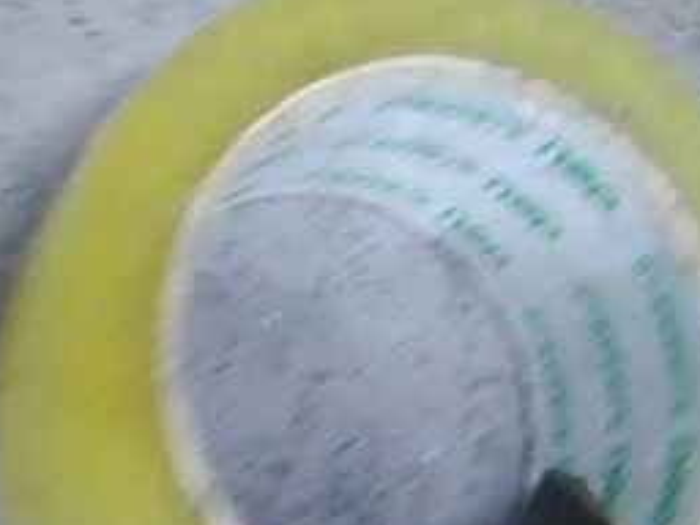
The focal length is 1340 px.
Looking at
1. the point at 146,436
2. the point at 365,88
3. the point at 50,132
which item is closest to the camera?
the point at 146,436

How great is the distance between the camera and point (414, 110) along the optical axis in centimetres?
19.4

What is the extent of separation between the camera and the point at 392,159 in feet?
0.689

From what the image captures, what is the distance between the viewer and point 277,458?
211mm

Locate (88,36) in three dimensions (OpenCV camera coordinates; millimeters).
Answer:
(-42, -37, 217)

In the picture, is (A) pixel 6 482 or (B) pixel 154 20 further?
(B) pixel 154 20

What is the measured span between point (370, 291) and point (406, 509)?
0.036 meters

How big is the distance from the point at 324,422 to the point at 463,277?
0.037m

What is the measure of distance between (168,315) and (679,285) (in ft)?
0.249

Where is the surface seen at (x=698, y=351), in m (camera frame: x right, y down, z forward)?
(0.047, 0.012, 0.192)

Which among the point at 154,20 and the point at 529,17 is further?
the point at 154,20

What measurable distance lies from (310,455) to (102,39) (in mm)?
76

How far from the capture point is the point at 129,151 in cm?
16.2

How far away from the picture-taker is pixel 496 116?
0.636ft

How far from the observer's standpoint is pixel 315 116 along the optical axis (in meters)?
0.179

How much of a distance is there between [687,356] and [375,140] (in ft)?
0.175

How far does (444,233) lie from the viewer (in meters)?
0.228

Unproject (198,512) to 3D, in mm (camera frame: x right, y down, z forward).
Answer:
(-17, 29, 152)

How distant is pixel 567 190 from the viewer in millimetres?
201

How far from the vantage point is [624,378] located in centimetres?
20.7

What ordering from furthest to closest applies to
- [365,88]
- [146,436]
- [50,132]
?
[50,132] > [365,88] > [146,436]

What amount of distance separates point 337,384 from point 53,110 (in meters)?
0.064

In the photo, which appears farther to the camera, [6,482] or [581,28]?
[581,28]
